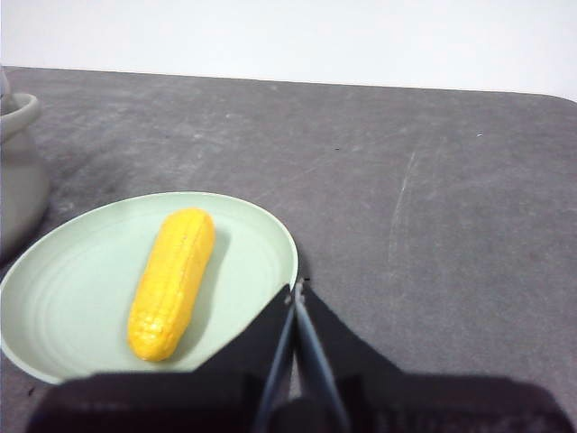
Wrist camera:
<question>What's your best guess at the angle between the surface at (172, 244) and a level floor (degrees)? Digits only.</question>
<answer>2</answer>
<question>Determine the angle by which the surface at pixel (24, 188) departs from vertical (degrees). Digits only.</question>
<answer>5</answer>
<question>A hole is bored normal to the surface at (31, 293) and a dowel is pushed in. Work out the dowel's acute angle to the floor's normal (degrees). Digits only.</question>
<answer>46</answer>
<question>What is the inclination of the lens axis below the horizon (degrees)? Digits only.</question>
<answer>34</answer>
